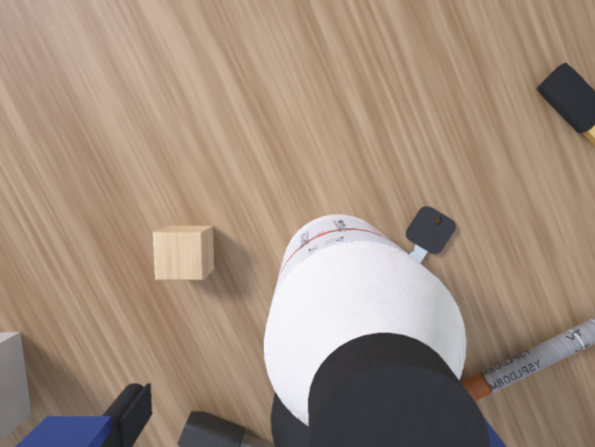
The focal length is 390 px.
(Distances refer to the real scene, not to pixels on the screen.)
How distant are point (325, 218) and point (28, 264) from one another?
146 millimetres

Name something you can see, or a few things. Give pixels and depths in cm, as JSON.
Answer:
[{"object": "plug", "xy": [215, 433], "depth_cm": 18.4}, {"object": "key", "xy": [429, 233], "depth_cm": 17.9}, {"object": "pen", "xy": [531, 360], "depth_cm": 18.0}, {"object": "bottle", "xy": [366, 345], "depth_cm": 7.1}, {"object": "cube", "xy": [183, 252], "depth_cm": 16.5}]

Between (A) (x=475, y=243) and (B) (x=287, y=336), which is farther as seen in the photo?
(A) (x=475, y=243)

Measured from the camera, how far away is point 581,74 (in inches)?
6.77

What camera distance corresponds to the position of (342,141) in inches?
7.00

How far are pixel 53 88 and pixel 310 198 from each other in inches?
5.05

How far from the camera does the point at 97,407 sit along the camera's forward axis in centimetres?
19.7

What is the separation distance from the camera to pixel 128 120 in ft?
0.586

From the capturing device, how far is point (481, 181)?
7.04 inches

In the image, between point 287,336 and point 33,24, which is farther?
point 33,24

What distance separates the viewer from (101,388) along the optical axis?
196 mm

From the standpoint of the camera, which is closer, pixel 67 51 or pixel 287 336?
pixel 287 336

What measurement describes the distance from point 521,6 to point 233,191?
15.0cm

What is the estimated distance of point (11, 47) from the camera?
0.176 meters

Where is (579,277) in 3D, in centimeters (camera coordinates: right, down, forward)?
(13.4, 2.6, 18.4)

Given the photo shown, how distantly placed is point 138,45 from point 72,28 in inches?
1.21

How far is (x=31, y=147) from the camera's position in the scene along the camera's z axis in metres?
0.181

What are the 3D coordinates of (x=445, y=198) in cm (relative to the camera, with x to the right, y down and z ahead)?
(6.9, -1.1, 18.0)
